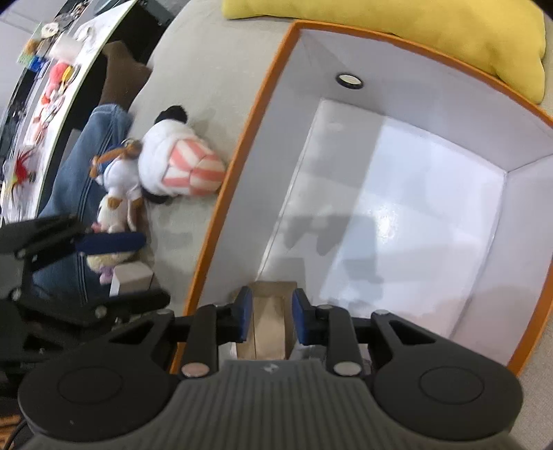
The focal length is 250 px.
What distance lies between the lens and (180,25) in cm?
35.9

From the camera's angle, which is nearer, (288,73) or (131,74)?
(288,73)

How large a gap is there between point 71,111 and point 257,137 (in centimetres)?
76.9

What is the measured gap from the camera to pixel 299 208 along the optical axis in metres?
0.236

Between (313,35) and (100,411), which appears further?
(313,35)

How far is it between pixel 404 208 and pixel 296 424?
0.208 m

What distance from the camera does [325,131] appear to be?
22.5 centimetres

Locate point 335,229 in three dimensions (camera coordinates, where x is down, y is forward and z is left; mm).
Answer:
(-3, 226, -55)

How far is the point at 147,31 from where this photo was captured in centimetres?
58.8

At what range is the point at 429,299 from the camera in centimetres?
19.8

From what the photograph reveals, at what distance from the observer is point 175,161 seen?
221 millimetres

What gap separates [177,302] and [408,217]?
27.4 centimetres

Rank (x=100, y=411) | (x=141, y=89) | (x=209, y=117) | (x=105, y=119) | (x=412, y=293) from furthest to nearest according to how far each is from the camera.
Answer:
(x=141, y=89), (x=105, y=119), (x=209, y=117), (x=412, y=293), (x=100, y=411)

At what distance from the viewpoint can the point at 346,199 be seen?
8.76 inches

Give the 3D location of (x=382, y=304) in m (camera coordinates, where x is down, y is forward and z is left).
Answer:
(0.064, 0.212, -0.098)

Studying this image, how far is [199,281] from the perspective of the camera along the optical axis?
143 millimetres

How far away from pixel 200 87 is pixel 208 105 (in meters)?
0.041

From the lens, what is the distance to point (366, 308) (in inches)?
8.54

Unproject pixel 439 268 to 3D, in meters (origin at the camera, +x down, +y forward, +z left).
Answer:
(0.032, 0.195, -0.148)

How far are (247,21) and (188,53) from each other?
108 mm

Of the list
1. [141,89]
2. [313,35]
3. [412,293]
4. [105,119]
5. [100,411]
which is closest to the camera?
[100,411]

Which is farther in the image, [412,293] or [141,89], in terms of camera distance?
[141,89]

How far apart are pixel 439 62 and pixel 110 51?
24.91 inches
